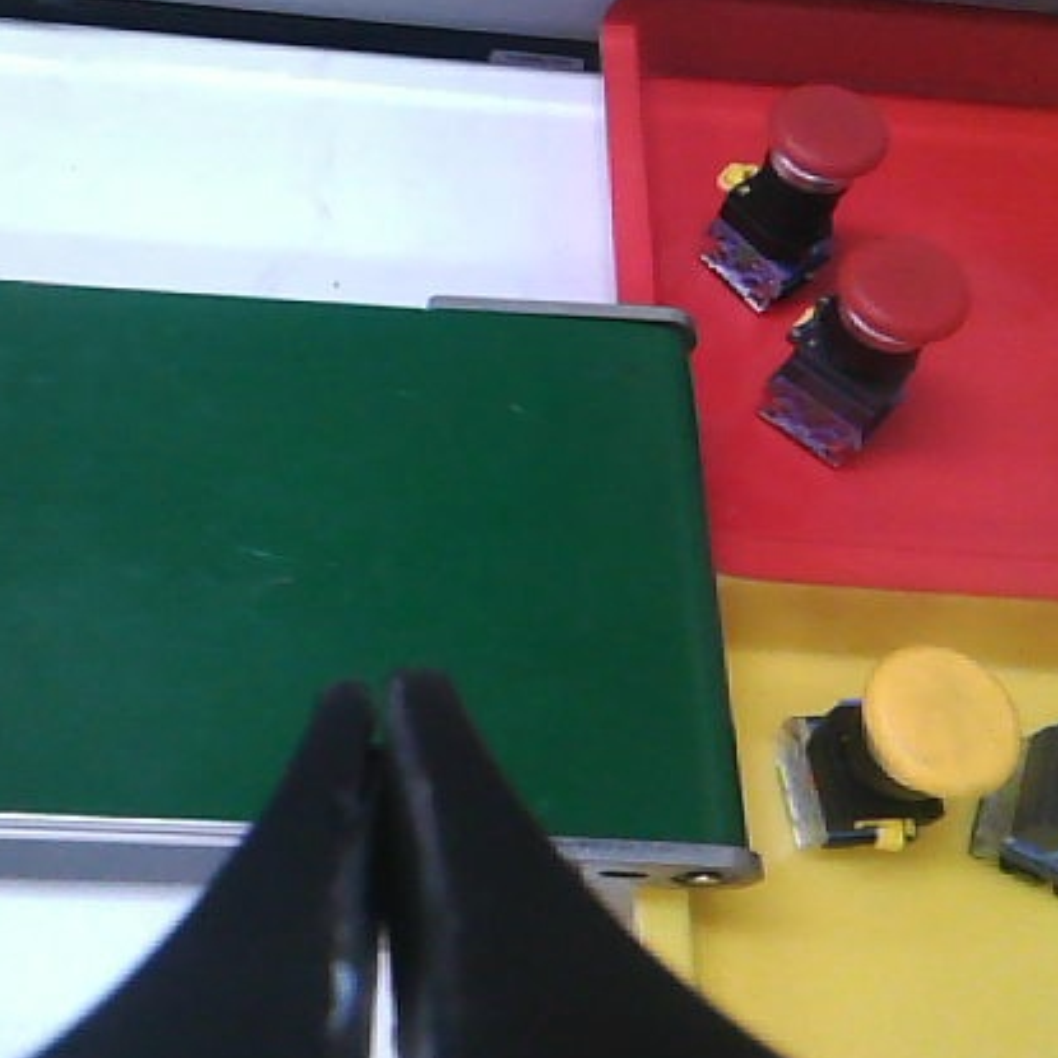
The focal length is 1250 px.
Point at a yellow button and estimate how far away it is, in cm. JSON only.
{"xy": [936, 717], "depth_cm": 30.1}
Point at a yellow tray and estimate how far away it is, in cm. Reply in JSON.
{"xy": [908, 962], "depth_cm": 34.3}
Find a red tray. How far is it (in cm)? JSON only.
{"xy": [1033, 470], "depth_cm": 42.3}
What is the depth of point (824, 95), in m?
0.403
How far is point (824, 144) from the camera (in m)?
0.394
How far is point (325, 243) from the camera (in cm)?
45.9
